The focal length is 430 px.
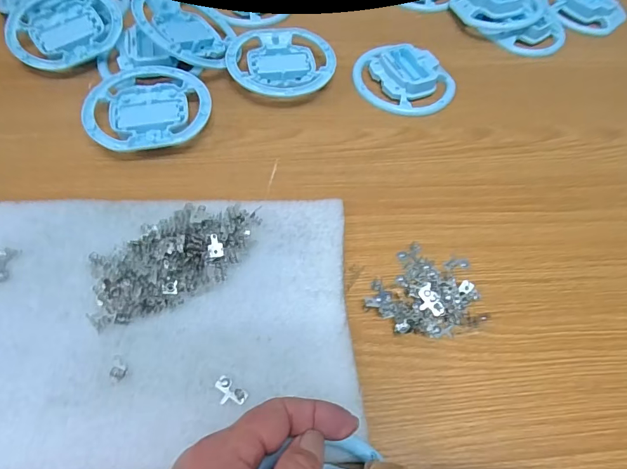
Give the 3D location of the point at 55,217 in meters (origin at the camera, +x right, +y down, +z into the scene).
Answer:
(-0.195, -0.013, 0.323)

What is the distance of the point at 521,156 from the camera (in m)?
0.401

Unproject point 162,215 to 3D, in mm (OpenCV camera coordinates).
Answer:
(-115, -15, 324)

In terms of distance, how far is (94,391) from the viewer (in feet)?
0.851

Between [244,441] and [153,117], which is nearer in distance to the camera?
[244,441]

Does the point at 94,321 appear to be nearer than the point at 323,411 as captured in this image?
No

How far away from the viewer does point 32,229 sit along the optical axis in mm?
315

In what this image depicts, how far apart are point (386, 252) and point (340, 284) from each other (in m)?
0.052

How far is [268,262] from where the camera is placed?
1.021ft

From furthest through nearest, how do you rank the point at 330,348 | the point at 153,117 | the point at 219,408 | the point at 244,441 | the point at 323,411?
the point at 153,117 > the point at 330,348 > the point at 219,408 > the point at 323,411 > the point at 244,441

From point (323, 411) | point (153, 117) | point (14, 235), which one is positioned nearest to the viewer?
point (323, 411)

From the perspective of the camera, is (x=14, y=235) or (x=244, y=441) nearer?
(x=244, y=441)

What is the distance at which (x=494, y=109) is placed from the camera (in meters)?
0.436

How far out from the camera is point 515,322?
1.018ft

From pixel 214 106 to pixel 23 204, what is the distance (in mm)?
181

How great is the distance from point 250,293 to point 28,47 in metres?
0.339

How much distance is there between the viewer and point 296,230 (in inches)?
12.85

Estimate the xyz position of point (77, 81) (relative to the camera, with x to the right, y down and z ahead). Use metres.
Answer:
(-0.238, -0.154, 0.429)

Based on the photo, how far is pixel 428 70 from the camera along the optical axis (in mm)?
432

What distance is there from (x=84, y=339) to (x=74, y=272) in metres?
0.053

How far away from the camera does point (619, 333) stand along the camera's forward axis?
31.6 centimetres

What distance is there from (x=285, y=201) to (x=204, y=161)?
8.7 centimetres

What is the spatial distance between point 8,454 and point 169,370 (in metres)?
0.093
